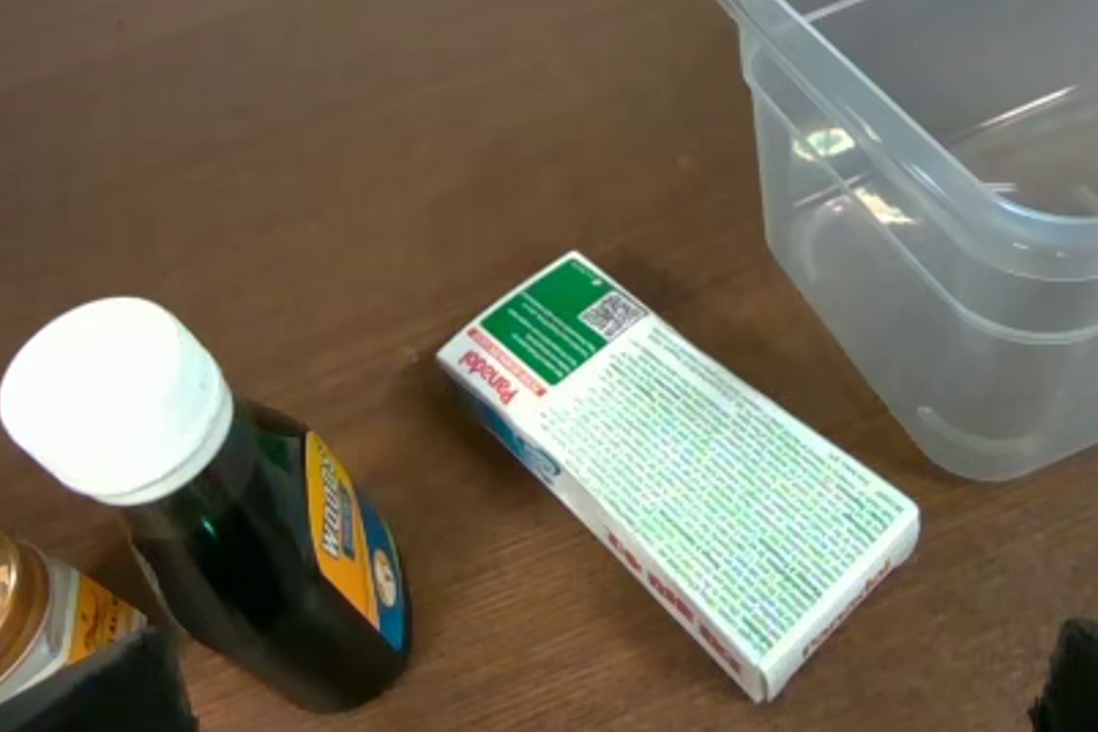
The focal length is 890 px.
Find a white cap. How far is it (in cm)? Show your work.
Pixel: (113, 383)
Edge pixels: (43, 327), (192, 476)
Size in the image = sqrt((192 - 43)**2 + (476 - 327)**2) = 211 px
True size ~ 3.5 cm
Depth = focal length * true size / size in the image = 890 * 3.5 / 211 = 14.8 cm
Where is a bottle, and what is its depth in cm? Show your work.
Pixel: (266, 547)
Edge pixels: (146, 569), (304, 426)
Size in the image = sqrt((304 - 146)**2 + (569 - 426)**2) = 213 px
True size ~ 4.0 cm
Depth = focal length * true size / size in the image = 890 * 4.0 / 213 = 16.7 cm
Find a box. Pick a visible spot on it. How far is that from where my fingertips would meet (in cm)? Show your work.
Where the fingertips would meet: at (616, 674), depth ~ 9.5 cm
Box: at (744, 517), depth ~ 19.9 cm
Ahead = object depth - fingertip depth = 19.9 - 9.5 = 10.4 cm
Right of the fingertips ~ 2.8 cm
Down from the fingertips ~ 0.1 cm
Total distance = sqrt(ahead**2 + right**2 + down**2) = sqrt(10.4**2 + 2.8**2 + 0.1**2) = 10.8 cm
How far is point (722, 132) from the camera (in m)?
0.32
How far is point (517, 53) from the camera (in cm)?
37.1
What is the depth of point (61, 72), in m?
0.42
